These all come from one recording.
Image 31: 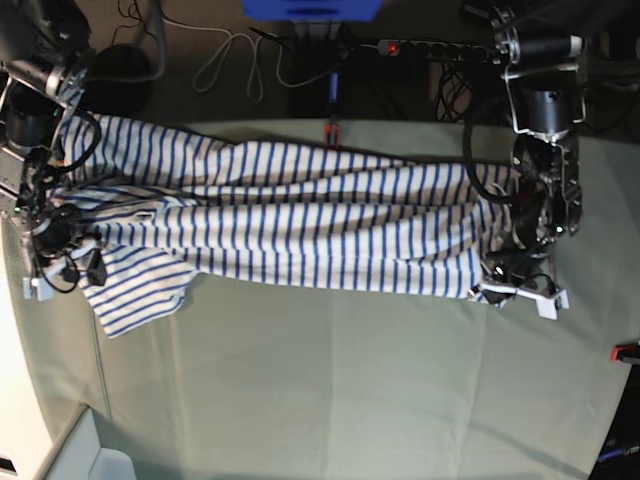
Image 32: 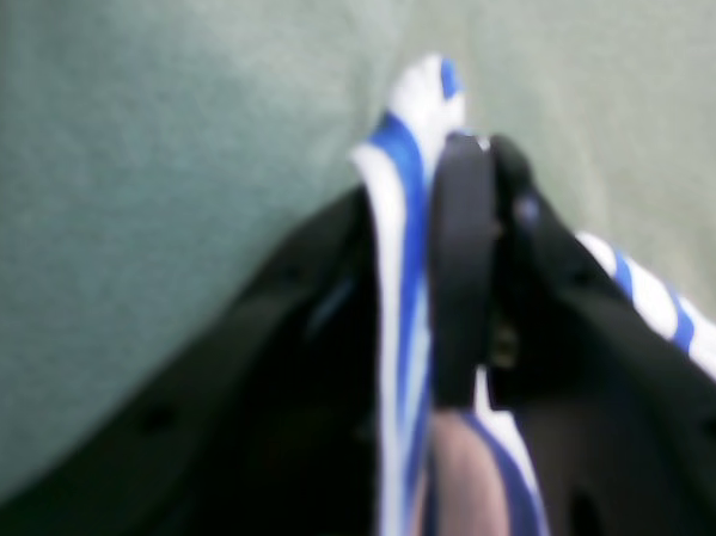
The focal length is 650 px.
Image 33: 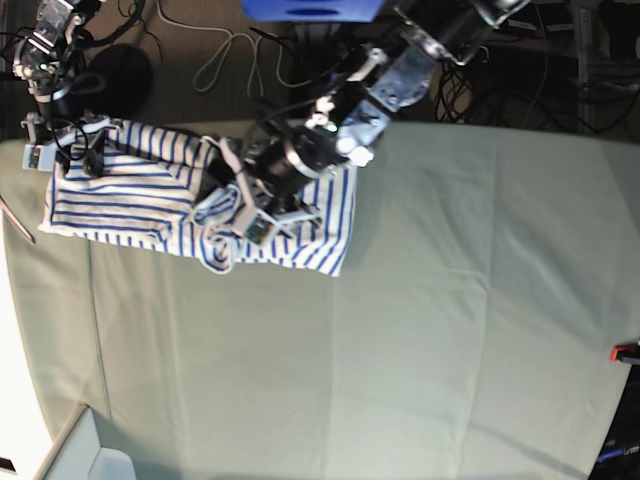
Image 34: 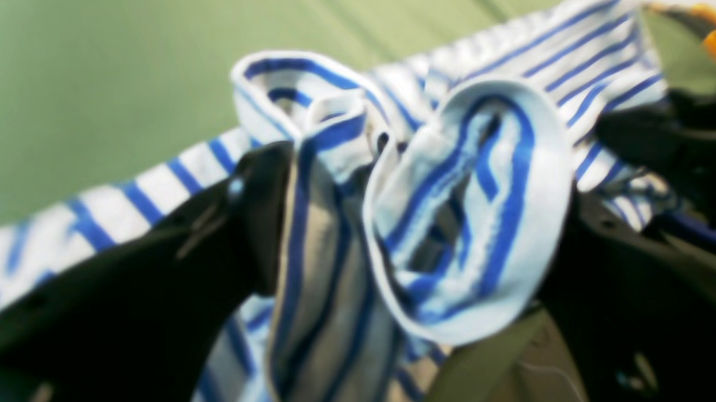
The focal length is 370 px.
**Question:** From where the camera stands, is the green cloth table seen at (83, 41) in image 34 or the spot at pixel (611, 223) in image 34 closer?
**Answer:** the spot at pixel (611, 223) in image 34

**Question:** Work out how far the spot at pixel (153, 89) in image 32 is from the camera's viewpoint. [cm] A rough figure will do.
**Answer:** 14 centimeters

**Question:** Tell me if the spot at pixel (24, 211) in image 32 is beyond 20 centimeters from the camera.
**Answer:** no

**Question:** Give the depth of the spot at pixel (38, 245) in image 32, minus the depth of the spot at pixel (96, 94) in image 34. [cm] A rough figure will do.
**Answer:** -7 centimeters

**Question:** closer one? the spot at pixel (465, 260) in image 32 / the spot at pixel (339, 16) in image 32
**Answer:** the spot at pixel (465, 260) in image 32

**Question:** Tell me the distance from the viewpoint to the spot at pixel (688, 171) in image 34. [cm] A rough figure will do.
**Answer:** 20 centimeters

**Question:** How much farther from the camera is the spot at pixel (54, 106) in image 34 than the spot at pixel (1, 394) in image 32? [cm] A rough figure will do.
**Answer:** 7 centimeters

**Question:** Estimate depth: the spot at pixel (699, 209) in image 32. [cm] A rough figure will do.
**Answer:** 18 centimeters

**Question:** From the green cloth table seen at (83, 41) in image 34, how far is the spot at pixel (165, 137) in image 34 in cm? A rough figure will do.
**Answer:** 7 centimeters

